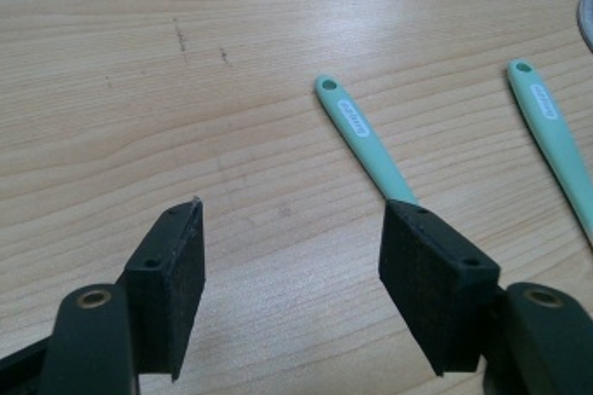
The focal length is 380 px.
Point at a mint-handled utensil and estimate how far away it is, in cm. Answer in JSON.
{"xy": [540, 108], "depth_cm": 19.2}
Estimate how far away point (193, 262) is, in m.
0.090
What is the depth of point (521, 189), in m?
0.178
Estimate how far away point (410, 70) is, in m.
0.212
